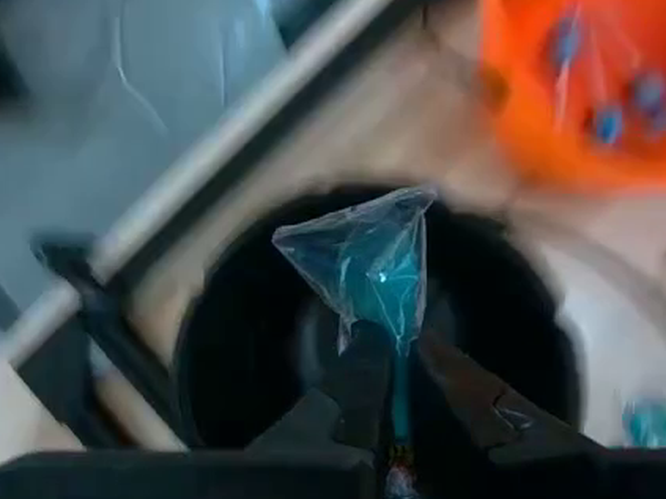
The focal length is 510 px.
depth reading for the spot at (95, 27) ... 130.0 cm
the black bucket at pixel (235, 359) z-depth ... 28.6 cm
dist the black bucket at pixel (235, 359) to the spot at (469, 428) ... 23.9 cm
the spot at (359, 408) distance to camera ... 6.7 cm
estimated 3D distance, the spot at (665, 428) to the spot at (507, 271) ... 20.0 cm
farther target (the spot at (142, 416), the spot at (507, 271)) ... The spot at (142, 416)
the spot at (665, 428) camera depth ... 31.9 cm
